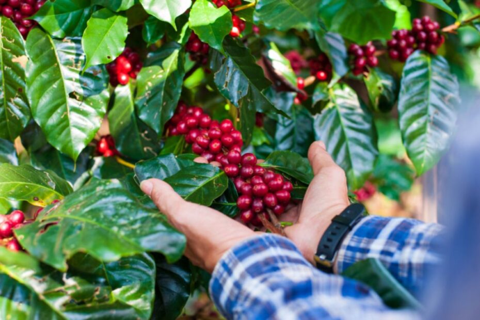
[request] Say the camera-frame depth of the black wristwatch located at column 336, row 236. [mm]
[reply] 606 millimetres
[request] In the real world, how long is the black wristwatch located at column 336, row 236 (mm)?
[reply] 65 millimetres
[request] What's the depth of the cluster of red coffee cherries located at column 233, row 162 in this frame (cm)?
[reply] 68.0 centimetres
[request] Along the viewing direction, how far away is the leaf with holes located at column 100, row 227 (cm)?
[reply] 52.6 centimetres
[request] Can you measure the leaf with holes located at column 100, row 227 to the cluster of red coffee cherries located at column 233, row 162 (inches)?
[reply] 7.4 inches
